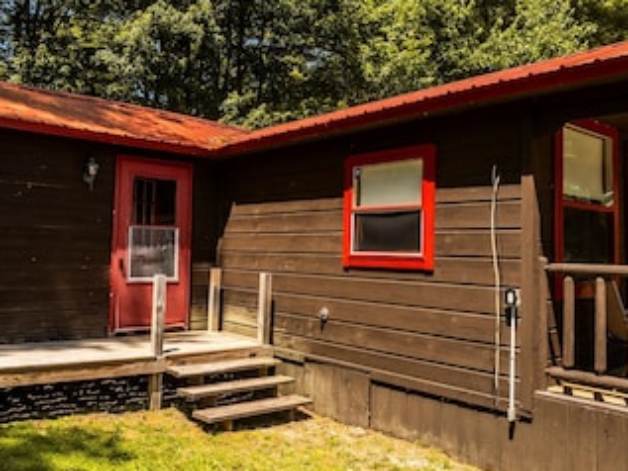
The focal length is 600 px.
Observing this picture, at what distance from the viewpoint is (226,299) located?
7631mm

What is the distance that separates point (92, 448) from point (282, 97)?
12.4 m

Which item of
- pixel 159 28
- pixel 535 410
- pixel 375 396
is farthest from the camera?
pixel 159 28

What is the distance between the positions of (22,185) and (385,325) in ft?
13.1

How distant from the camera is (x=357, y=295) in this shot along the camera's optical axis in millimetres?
5905

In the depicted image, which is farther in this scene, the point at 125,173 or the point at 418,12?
the point at 418,12

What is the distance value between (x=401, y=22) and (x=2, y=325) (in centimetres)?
1187

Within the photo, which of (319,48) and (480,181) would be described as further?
(319,48)

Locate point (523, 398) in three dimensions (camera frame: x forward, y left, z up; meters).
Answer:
(4.60, -1.56, -1.21)

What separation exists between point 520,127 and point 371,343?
237 centimetres

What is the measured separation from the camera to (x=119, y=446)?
470 cm

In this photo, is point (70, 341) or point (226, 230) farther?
point (226, 230)

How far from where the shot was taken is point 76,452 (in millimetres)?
4478

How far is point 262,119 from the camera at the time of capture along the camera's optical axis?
1465 cm

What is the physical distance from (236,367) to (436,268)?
7.49 feet

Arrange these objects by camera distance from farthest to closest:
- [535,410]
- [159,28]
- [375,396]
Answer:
[159,28] > [375,396] > [535,410]

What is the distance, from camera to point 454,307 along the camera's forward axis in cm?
506

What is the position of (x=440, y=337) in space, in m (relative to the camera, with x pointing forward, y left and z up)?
(5.17, -1.07, -0.86)

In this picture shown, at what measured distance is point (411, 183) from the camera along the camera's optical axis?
5528 mm

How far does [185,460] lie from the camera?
14.8 ft

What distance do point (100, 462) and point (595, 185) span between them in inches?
192

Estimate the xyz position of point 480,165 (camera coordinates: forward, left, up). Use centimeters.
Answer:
(498, -136, 59)

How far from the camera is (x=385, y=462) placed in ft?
15.9
